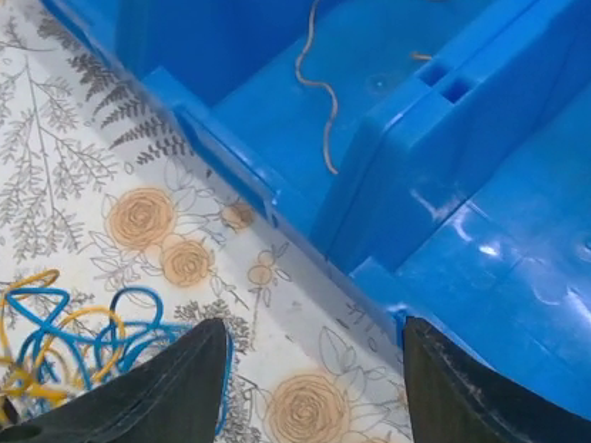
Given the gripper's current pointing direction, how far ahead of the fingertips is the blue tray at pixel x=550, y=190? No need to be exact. 6 inches.
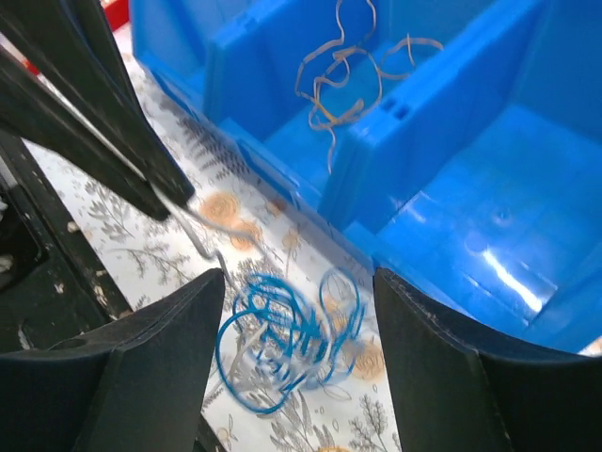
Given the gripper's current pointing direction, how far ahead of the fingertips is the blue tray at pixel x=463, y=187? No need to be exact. 6 inches.
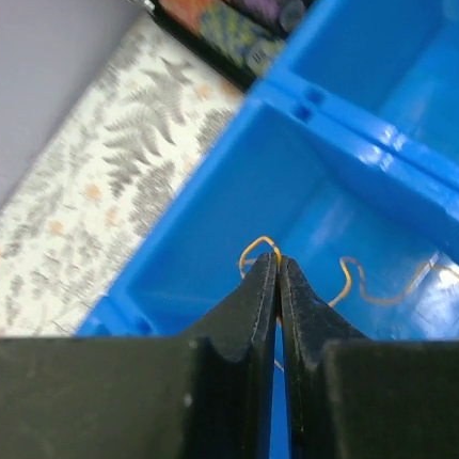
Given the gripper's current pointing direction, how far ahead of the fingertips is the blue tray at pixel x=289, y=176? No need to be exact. 5 inches.
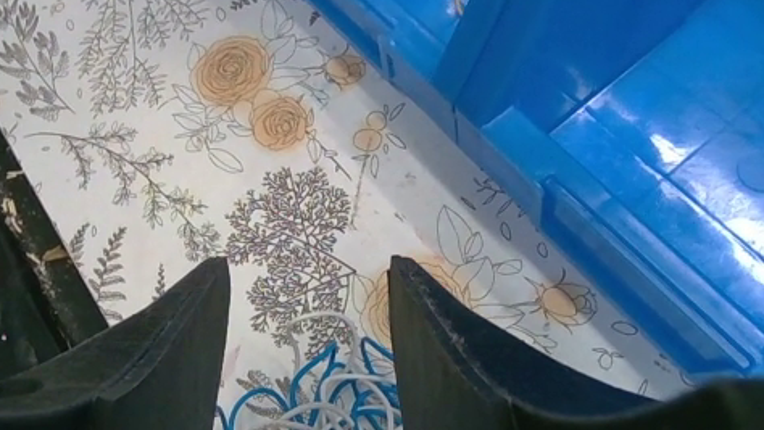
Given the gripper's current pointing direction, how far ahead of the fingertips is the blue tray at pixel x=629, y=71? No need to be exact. 5 inches.
